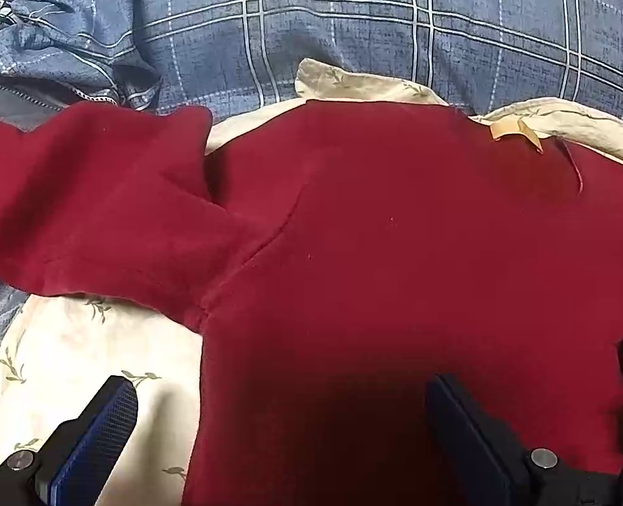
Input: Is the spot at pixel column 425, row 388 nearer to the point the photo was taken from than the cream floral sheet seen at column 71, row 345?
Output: yes
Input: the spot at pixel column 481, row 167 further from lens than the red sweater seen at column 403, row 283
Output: yes
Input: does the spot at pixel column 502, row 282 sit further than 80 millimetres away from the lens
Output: yes
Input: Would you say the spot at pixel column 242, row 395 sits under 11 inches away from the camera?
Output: yes
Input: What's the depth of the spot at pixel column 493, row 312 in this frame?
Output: 14.9 centimetres or so.
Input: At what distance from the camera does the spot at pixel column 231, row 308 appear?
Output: Close to 13.7 centimetres.
